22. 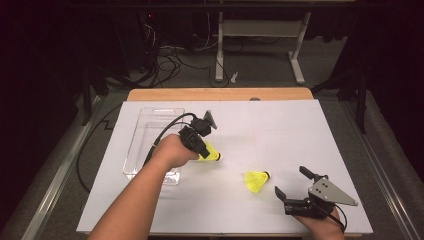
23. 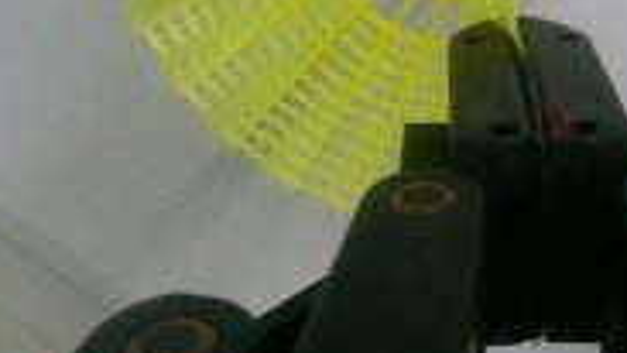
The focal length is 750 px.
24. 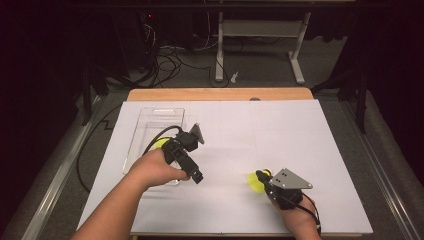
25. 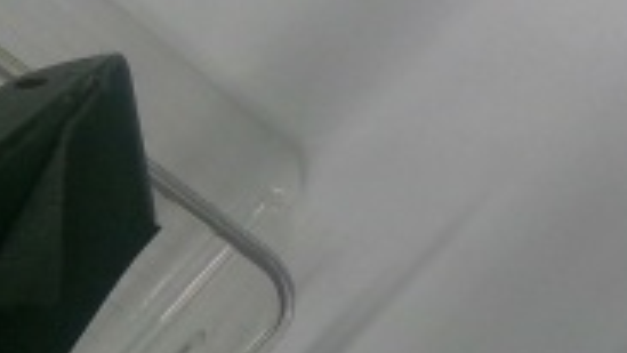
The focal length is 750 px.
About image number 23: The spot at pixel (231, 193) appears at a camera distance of 0.18 meters.
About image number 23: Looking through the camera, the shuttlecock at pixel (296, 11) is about 0.15 meters away.
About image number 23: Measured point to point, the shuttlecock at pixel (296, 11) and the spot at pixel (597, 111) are 0.08 meters apart.
